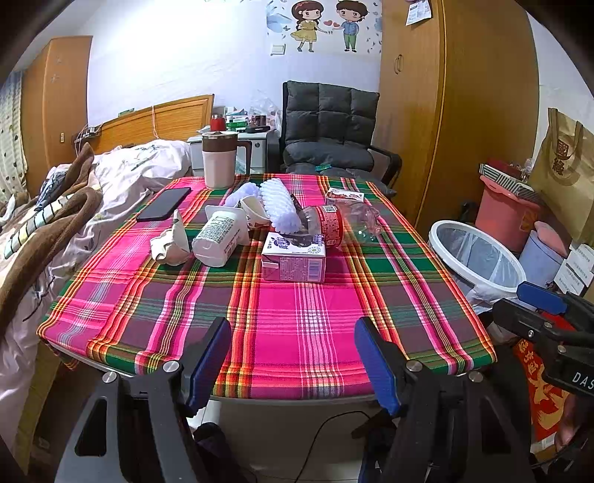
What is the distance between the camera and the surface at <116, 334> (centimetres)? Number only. 16.9
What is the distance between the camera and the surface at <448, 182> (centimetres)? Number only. 62.9
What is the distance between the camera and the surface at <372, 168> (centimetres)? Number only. 91.9
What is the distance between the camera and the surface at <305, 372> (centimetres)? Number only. 16.9
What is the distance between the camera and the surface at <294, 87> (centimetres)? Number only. 76.2
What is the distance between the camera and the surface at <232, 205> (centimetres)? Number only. 33.2
